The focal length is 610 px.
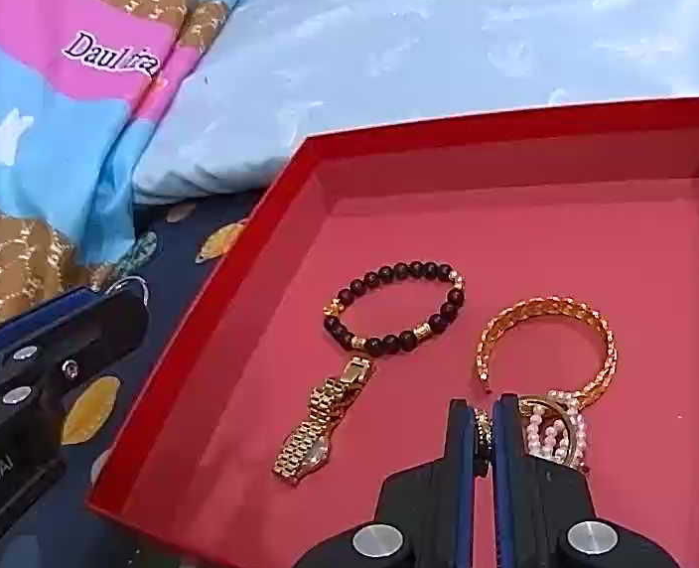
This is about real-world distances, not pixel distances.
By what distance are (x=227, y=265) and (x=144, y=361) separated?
102 millimetres

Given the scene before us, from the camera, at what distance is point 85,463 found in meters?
0.316

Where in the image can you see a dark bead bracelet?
[392,311]

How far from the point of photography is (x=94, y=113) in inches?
19.49

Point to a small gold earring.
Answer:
[479, 431]

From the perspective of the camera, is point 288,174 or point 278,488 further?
point 288,174

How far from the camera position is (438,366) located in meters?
0.263

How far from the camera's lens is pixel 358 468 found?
244 millimetres

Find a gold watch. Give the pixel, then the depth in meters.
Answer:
(320, 431), 0.258 meters

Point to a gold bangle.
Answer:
[546, 340]

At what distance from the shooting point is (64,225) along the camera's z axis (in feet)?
1.395

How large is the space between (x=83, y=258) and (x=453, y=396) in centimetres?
32.6

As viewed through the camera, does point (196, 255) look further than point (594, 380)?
Yes

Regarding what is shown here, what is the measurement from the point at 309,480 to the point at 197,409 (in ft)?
0.220

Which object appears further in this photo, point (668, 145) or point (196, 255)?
point (196, 255)

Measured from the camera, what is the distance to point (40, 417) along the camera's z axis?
0.112 metres

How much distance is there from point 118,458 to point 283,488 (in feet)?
0.234

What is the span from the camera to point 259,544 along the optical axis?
9.35 inches

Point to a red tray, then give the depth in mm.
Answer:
(680, 312), 227 mm

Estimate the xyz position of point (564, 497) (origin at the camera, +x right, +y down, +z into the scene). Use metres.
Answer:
(0.031, 0.032, 0.083)

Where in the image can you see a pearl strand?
[561,436]

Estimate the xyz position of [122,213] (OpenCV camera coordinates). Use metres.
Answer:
(-0.183, -0.053, 0.466)

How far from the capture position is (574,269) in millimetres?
268
